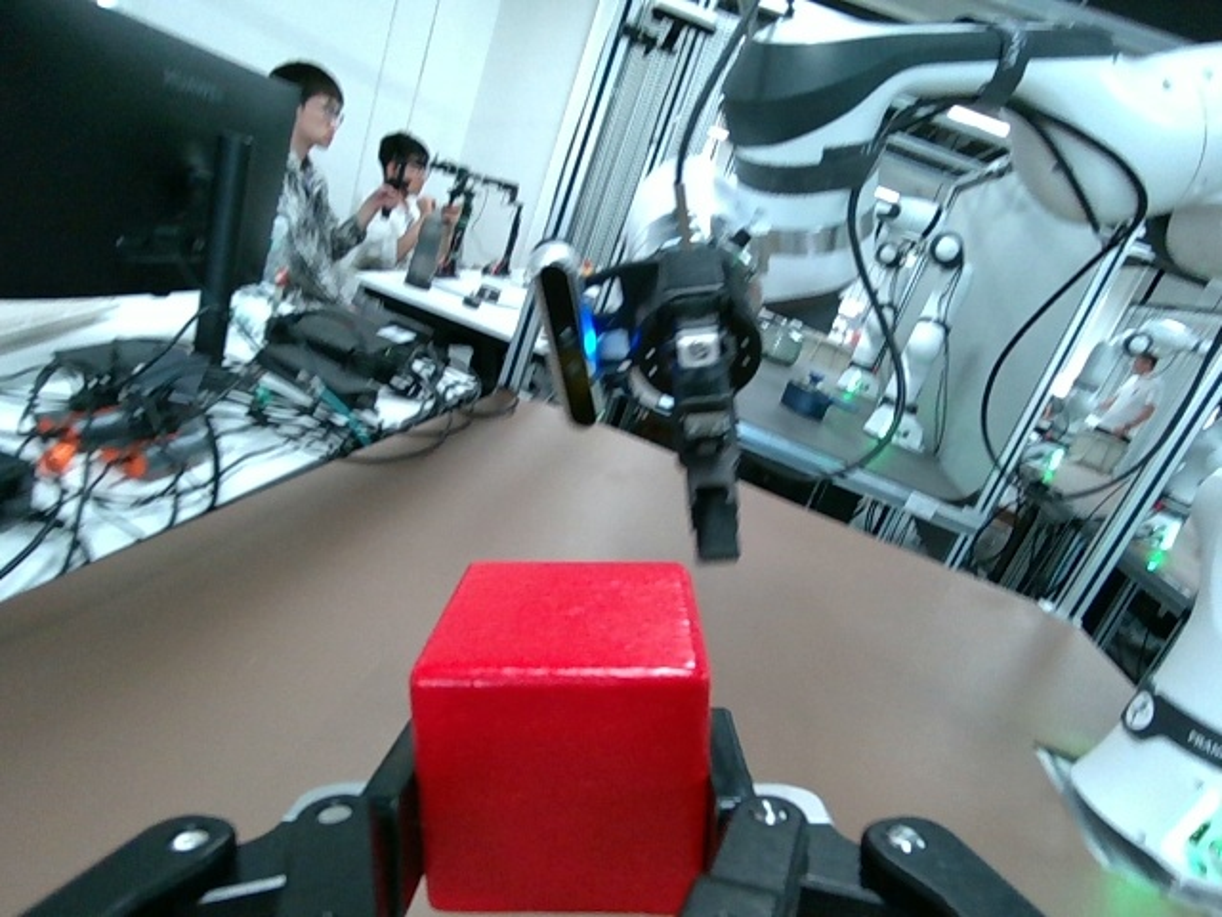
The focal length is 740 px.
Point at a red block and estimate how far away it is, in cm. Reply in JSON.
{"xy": [562, 673], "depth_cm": 12.3}
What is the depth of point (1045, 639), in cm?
124.2
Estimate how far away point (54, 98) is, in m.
0.747
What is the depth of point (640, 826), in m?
0.128
